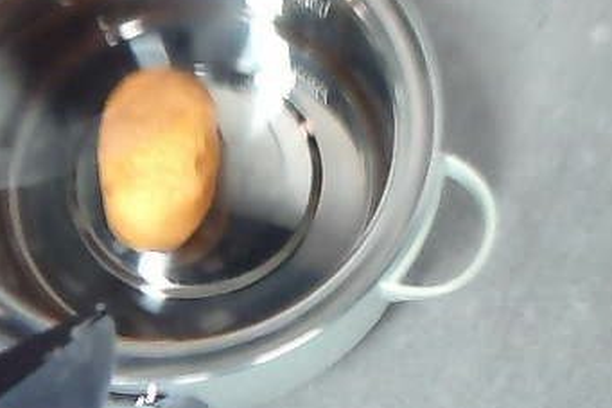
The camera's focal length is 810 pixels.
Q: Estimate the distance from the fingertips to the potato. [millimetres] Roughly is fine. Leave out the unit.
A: 271
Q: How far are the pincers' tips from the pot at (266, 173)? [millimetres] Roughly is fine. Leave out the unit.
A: 351
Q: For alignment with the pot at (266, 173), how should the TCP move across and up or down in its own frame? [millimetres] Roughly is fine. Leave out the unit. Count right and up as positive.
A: [-83, -99]
